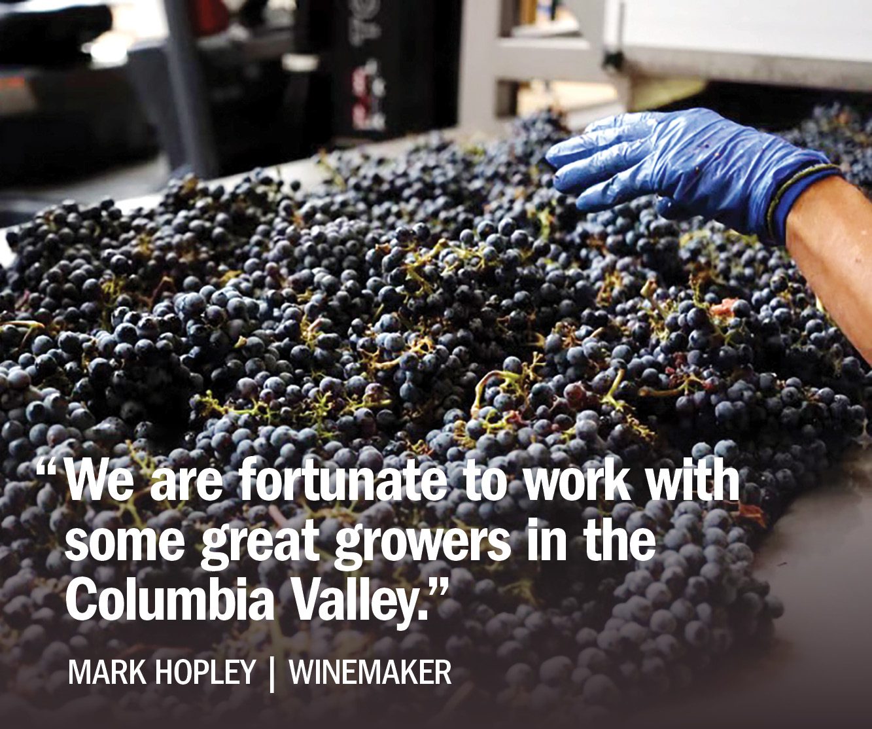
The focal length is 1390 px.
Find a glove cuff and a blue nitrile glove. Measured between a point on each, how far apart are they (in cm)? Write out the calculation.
Glove cuff: pixel (791, 197), depth ≈ 99.2 cm
Blue nitrile glove: pixel (690, 169), depth ≈ 100.9 cm
Offset across the image ≈ 7.2 cm
Depth offset = 100.9 − 99.2 = 1.7 cm
Total distance = √(offset across the image² + depth offset²) = √(7.2² + 1.7²) = 7.4 cm
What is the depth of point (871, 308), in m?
0.95
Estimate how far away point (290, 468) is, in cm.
85.4
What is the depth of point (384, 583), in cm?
79.1
